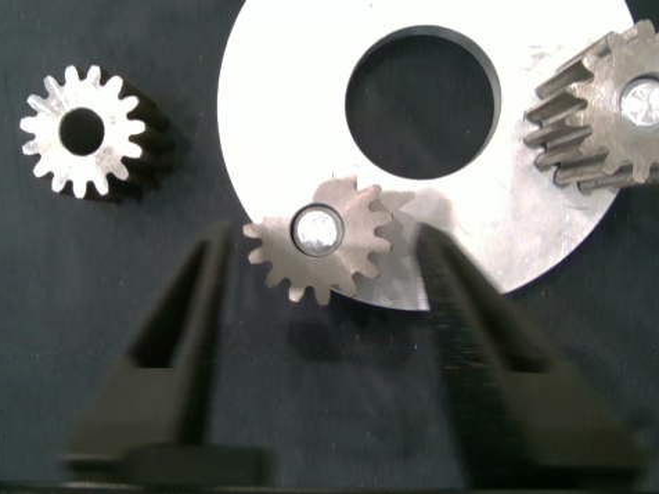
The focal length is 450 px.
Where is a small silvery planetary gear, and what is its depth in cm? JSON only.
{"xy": [633, 98], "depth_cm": 11.8}
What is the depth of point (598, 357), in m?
0.157
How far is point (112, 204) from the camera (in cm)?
16.6
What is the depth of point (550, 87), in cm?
13.5
